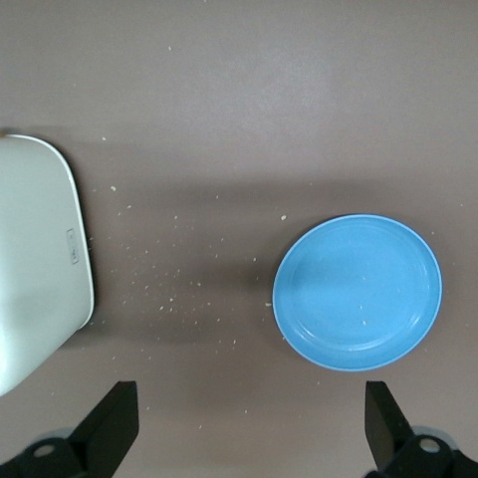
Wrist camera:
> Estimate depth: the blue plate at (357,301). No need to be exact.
Approximately 47 centimetres.
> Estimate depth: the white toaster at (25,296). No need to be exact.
Approximately 33 centimetres.
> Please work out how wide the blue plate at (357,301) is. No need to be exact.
Around 20 centimetres across.
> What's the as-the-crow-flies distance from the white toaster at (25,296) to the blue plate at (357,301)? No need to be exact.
Just about 35 centimetres.
